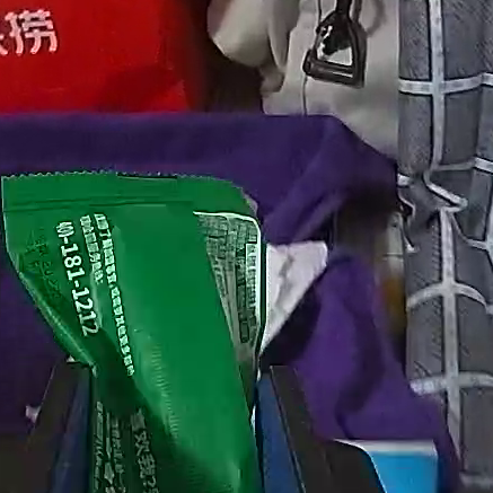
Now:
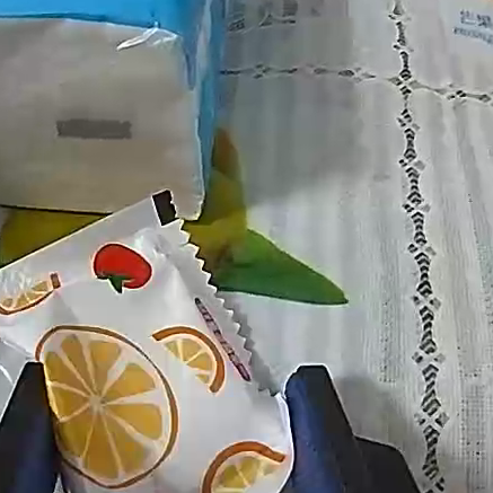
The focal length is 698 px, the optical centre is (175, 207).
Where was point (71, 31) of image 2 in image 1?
out of view
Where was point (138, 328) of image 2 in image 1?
out of view
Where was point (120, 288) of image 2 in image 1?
out of view
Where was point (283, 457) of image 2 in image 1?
out of view
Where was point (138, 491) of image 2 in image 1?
out of view
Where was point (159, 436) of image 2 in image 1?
out of view
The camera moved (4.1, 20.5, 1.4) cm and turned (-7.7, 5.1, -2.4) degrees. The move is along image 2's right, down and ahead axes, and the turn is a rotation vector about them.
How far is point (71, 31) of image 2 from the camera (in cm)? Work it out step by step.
In image 1: out of view, so can't triangulate
Depth by eye ≈ 11.7 cm
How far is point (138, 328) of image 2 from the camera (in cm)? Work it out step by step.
In image 1: out of view, so can't triangulate
Depth by eye ≈ 12.3 cm
